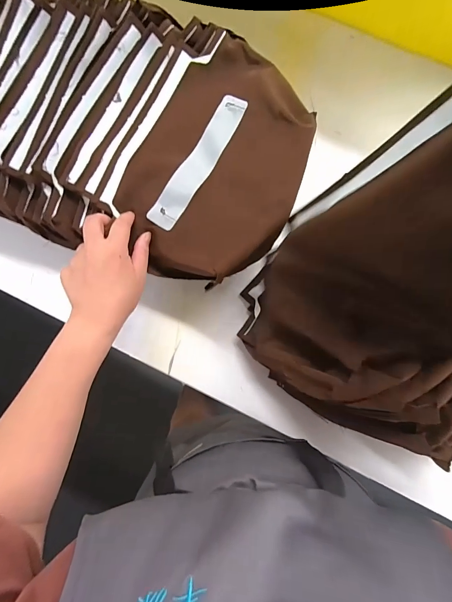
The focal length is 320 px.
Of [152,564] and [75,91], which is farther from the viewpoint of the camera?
[75,91]

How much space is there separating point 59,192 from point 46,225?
0.147ft

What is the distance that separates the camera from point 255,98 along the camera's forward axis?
40.3 cm

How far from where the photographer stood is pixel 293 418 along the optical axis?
1.430 feet

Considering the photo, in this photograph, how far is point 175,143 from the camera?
1.373 ft

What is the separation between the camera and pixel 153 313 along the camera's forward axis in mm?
454

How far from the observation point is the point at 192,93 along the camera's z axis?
418 mm

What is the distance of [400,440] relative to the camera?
1.196ft

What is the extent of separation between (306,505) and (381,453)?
0.859 ft

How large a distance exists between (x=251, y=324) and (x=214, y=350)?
6.7cm

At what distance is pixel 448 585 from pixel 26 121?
1.982 feet

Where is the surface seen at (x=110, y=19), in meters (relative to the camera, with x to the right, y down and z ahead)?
(-0.148, -0.359, 0.407)

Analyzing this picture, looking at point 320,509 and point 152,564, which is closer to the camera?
point 152,564

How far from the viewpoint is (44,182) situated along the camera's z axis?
0.409m

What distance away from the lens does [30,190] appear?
0.424 metres

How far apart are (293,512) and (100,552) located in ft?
0.427

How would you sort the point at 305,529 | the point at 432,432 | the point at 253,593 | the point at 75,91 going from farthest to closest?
1. the point at 75,91
2. the point at 432,432
3. the point at 305,529
4. the point at 253,593

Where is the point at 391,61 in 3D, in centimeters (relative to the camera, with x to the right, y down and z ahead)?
(25.3, -36.7, 49.0)

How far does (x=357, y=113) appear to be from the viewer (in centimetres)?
49.0

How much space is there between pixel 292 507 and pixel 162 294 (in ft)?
1.004

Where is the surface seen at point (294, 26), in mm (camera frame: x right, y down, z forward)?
(103, -414, 482)

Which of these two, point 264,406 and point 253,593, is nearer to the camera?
point 253,593

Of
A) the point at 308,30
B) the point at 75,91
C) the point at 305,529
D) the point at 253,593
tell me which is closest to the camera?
the point at 253,593
